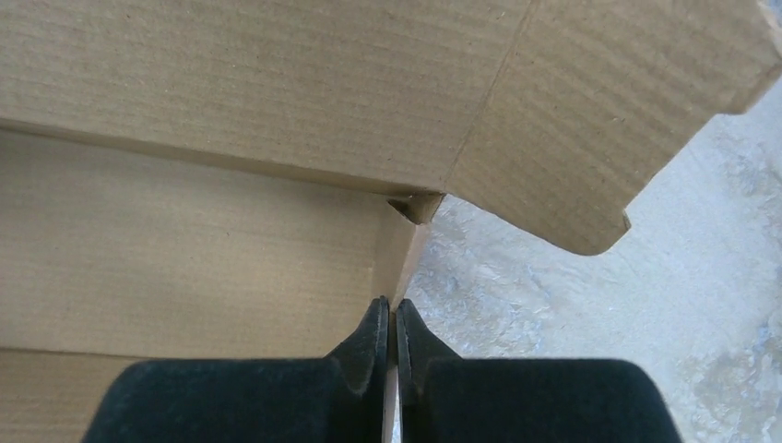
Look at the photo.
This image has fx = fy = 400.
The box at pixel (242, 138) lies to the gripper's left.
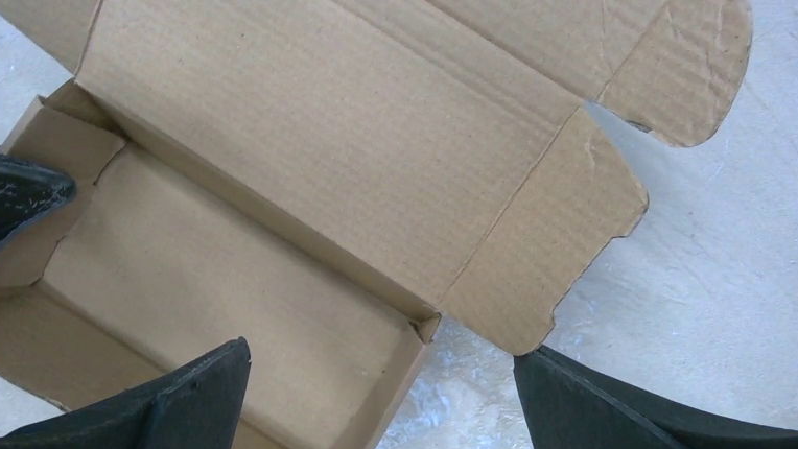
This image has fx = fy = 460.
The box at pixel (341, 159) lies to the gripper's left.
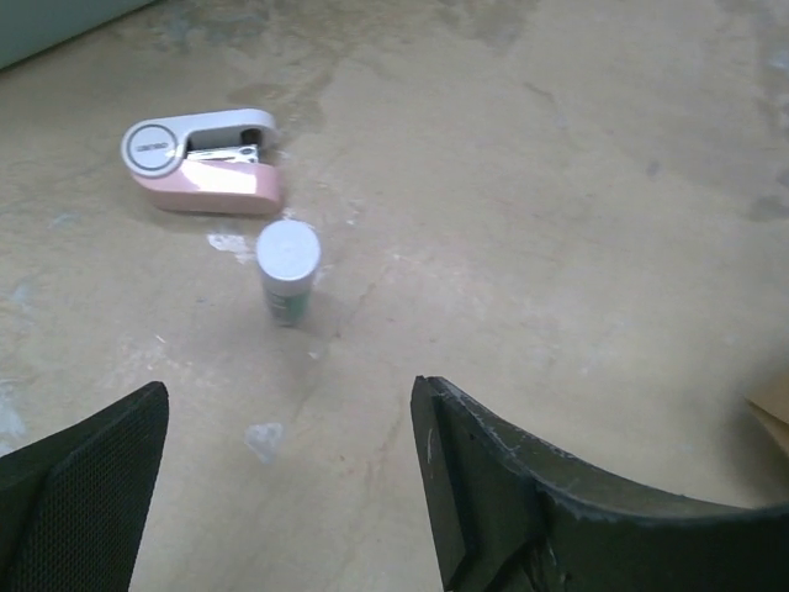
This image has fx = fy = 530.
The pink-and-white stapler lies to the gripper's left.
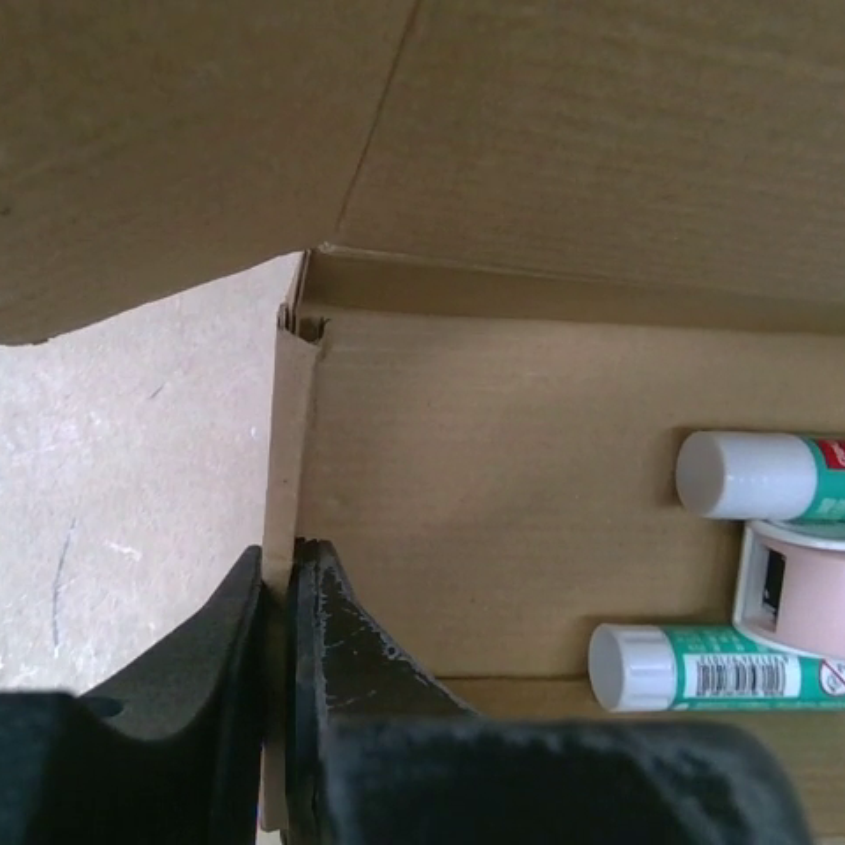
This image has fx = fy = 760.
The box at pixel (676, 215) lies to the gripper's right.
